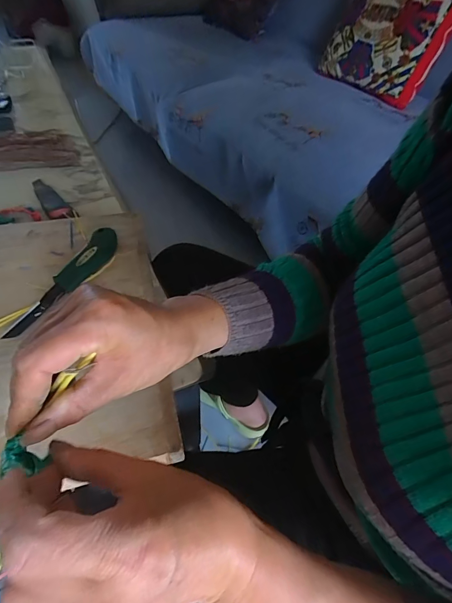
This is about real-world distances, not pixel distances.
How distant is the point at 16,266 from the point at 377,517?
0.48 metres

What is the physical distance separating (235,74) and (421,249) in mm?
1210

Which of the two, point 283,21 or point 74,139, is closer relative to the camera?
point 74,139

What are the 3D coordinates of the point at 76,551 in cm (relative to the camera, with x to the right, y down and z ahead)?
(-5.4, 9.0, 12.4)

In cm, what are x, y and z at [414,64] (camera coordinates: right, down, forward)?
(53.4, -66.5, 102.7)

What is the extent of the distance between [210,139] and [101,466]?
103.0 cm

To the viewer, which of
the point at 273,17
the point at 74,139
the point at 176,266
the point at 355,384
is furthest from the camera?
the point at 273,17

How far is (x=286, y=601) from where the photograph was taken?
17.5cm

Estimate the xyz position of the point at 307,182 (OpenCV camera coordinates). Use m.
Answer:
(0.187, -0.269, 0.817)

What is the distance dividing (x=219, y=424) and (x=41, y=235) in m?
0.55

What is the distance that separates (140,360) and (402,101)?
3.962 ft

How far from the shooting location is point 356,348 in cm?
24.4

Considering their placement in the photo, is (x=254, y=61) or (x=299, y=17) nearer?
(x=254, y=61)

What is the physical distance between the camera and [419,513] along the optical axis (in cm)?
17.4

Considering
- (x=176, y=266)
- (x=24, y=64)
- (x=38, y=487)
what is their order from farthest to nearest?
(x=24, y=64)
(x=176, y=266)
(x=38, y=487)

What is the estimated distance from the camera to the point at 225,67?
48.59 inches

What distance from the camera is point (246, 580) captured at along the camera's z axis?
0.17 m

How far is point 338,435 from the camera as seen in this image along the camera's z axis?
0.24 metres

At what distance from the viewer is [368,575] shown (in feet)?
0.73

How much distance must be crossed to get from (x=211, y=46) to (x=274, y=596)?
1.62m

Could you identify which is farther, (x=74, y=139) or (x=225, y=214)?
(x=225, y=214)

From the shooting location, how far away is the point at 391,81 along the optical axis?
106.8cm

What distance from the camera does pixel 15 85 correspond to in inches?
38.08
